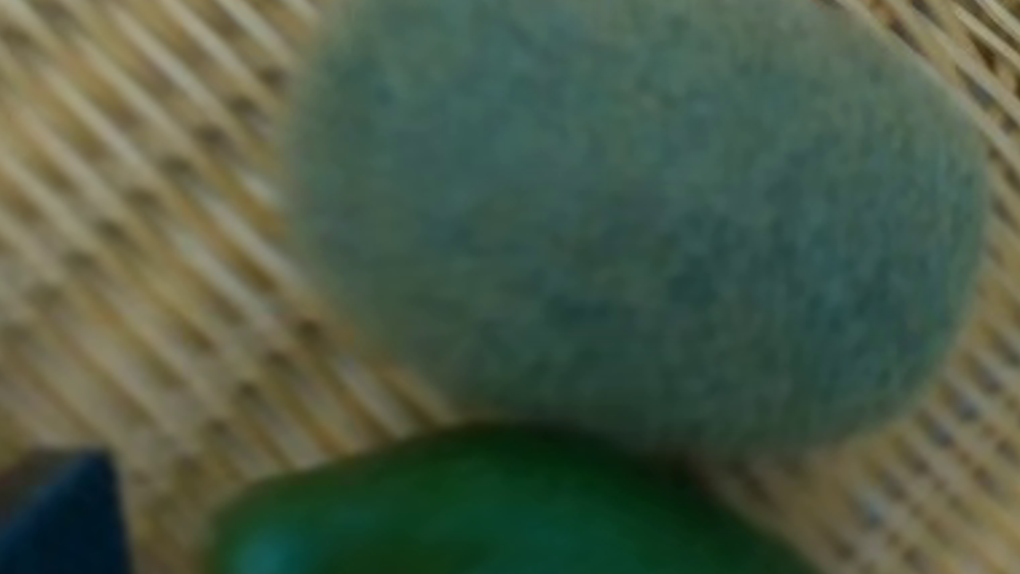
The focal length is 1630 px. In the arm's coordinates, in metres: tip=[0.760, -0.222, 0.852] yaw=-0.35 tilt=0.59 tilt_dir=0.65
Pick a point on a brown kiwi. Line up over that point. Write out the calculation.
Brown kiwi: at (648, 183)
Going straight down, the gripper lands at: (567, 451)
Offset right in the picture ≈ 0.005 m
Offset up in the picture ≈ 0.025 m
Picture right, in the arm's axes = (cos(yaw), sin(yaw)) = (cos(-0.35), sin(-0.35)) = (0.939, -0.343)
Picture up, in the arm's axes = (-sin(yaw), cos(yaw)) = (0.343, 0.939)
Move = offset right · picture right + offset up · picture up = 0.005 · (0.939, -0.343) + 0.025 · (0.343, 0.939) = (0.013, 0.022) m
Goal = tip + move = (0.760, -0.222) + (0.013, 0.022) = (0.773, -0.200) m
Length of the move = √(0.013² + 0.022²) = 0.026 m
Already lined up (within 0.02 m)? 0.026 ≥ 0.02, so no
